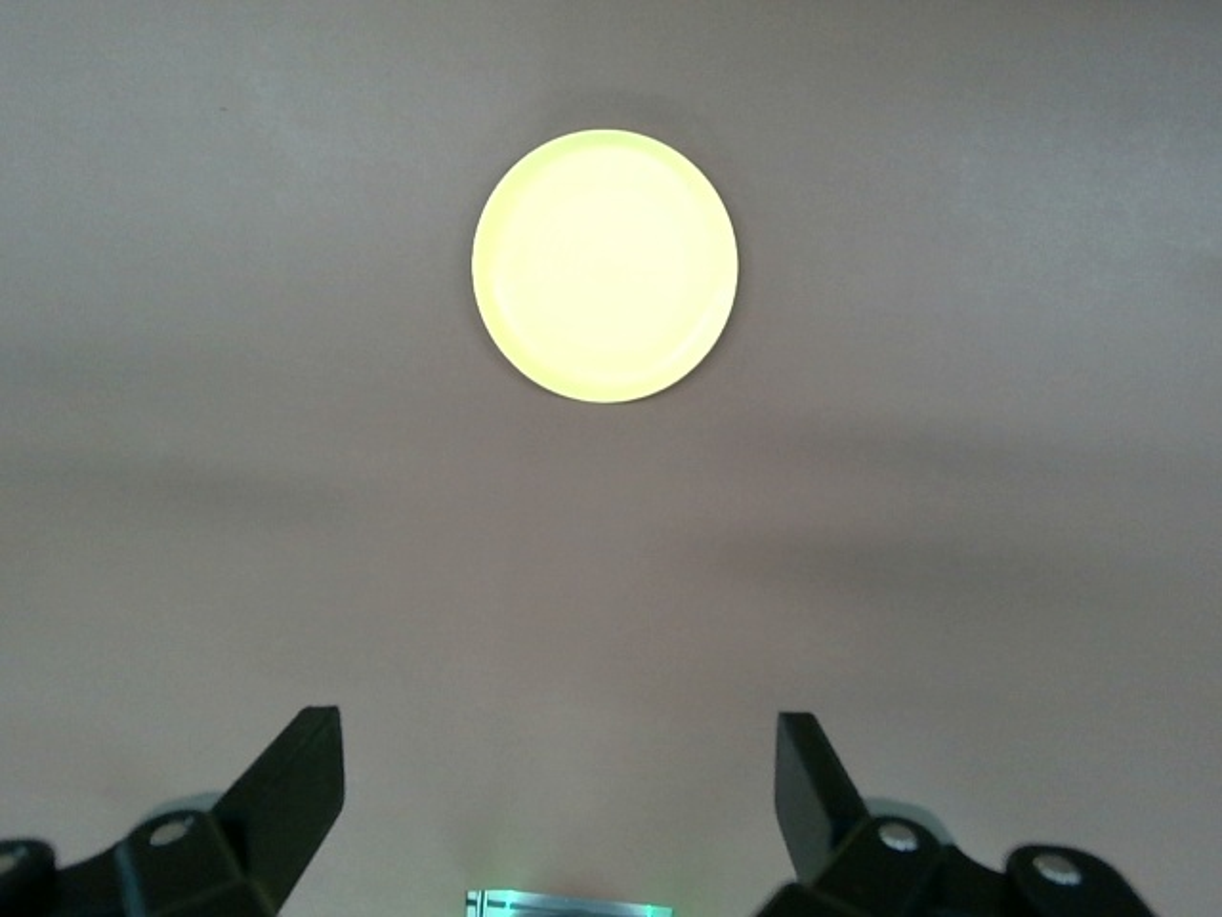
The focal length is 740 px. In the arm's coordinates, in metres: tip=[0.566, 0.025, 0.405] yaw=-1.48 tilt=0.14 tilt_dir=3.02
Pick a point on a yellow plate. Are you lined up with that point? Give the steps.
Yellow plate: at (604, 258)
Going straight down, the gripper lands at: (611, 408)
Error right in the image ≈ -0.003 m
Error up in the image ≈ 0.108 m
Image right, in the arm's axes = (cos(yaw), sin(yaw)) = (cos(-1.48), sin(-1.48)) = (0.091, -0.996)
Image up, in the arm's axes = (-sin(yaw), cos(yaw)) = (0.996, 0.091)
Move = error right × image right + error up × image up = -0.003 × (0.091, -0.996) + 0.108 × (0.996, 0.091) = (0.107, 0.013) m
Goal = tip + move = (0.566, 0.025) + (0.107, 0.013) = (0.673, 0.038) m
Length of the move = √(0.107² + 0.013²) = 0.108 m
Lined up (within 0.02 m)? 0.108 ≥ 0.02, so no
